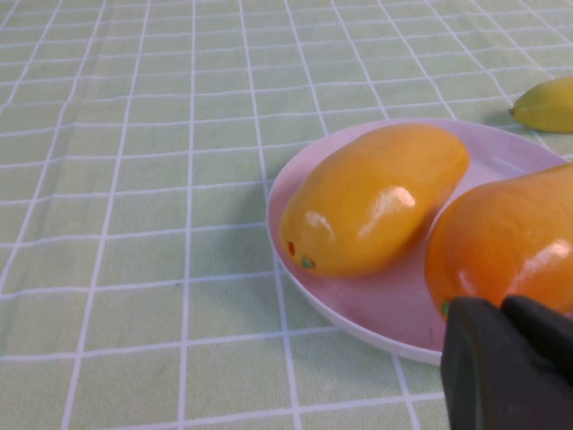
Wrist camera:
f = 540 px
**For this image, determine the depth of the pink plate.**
26.2 centimeters.

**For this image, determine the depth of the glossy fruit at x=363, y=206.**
24.7 centimeters.

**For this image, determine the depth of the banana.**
36.4 centimeters.

